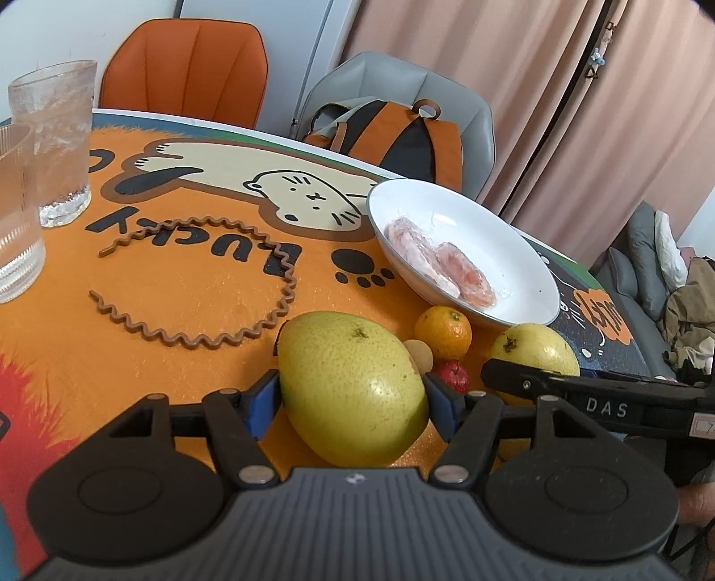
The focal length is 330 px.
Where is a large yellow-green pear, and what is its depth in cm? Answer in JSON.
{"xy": [353, 385], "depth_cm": 11.5}
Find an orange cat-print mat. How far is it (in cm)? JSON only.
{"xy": [179, 379], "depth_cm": 15.7}
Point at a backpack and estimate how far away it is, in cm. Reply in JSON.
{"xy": [398, 134], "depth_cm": 65.2}
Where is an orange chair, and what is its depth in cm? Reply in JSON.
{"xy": [187, 66], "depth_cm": 68.8}
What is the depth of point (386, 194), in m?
0.307
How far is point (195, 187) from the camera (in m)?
0.281
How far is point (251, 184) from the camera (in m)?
0.314
